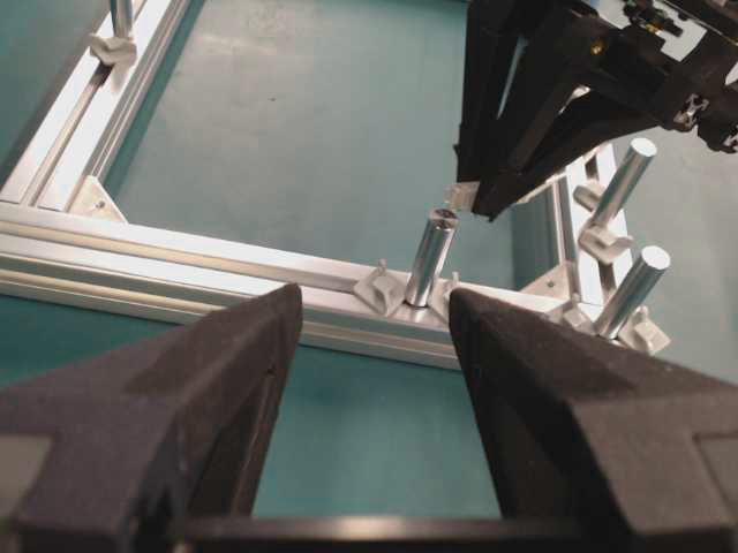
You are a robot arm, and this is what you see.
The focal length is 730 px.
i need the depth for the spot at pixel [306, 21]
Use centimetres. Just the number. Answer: 52
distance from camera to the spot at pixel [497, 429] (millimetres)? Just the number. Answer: 123
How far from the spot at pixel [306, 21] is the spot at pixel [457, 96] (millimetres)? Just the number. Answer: 122
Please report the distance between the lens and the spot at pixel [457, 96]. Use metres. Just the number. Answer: 0.49
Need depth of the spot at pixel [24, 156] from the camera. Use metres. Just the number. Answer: 0.35
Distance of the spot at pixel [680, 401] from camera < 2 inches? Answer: no
